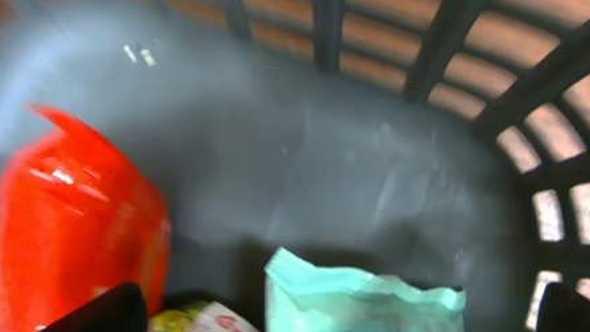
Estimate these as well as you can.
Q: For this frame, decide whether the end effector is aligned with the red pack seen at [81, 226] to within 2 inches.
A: no
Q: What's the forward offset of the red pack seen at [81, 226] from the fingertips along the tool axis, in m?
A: roughly 0.030 meters
